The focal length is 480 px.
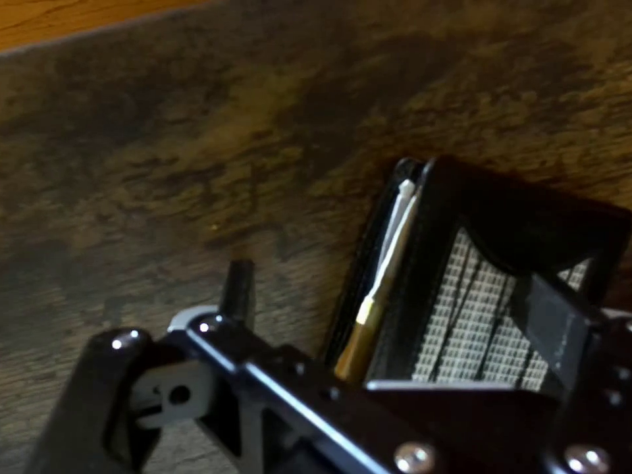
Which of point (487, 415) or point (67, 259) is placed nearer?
point (487, 415)

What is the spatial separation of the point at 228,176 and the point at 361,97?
0.050 metres

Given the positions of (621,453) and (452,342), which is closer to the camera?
(621,453)

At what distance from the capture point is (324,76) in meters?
0.154

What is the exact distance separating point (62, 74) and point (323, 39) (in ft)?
0.261

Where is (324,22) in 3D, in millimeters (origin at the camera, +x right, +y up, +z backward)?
(2, 66, -149)

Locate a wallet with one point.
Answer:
(520,205)

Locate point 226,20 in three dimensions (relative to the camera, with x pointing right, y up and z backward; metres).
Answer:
(-0.027, 0.065, -0.144)

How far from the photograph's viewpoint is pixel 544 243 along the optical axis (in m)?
0.156

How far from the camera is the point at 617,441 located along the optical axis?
7.4 cm

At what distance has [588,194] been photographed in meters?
0.182

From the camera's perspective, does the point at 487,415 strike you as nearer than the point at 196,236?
Yes

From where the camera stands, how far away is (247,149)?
0.157 m

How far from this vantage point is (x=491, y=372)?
163 millimetres

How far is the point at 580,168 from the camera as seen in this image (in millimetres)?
178

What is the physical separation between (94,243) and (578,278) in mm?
161

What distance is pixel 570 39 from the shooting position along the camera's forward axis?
0.163m

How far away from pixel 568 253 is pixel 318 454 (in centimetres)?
11.9
